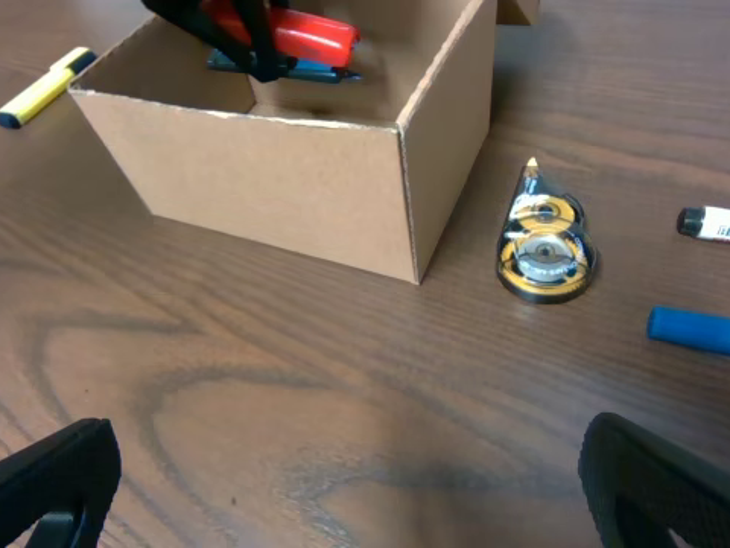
Is the gripper going to be short of the black cap at (691,215) even after moving 100 mm in the direction it points? Answer: Yes.
Which direction and how far sideways to align the fingertips with the black cap at (691,215)? Answer: Just about 171 mm right.
